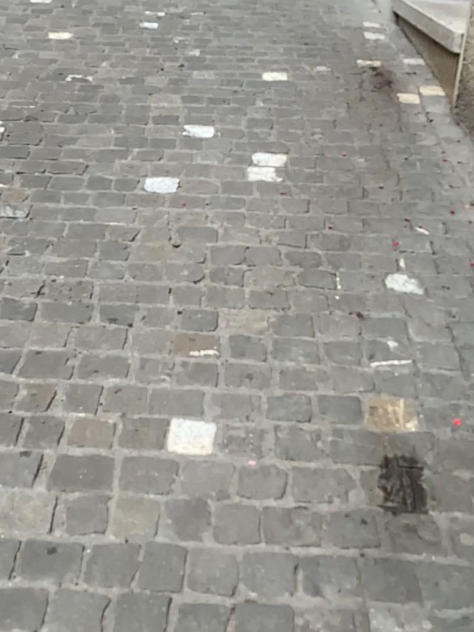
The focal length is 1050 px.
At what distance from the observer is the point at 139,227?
9.20 ft

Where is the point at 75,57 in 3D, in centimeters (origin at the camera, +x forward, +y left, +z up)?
(409, 65, 103)

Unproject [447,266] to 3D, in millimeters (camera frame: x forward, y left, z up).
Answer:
(2681, -534, 127)

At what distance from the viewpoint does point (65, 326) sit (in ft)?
7.70

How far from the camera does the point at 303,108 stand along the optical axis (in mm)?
3695

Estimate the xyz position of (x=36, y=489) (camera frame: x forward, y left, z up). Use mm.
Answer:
(1866, 351, -300)

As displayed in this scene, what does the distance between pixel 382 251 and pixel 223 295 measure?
49 centimetres

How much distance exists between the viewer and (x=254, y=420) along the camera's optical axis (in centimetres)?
208

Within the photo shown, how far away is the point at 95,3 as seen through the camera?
482cm

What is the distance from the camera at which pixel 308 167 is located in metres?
3.21

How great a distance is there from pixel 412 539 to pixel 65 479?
0.61 meters

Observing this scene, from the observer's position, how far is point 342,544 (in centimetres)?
179

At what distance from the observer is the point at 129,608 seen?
1644 millimetres

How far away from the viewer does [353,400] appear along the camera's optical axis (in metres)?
2.15
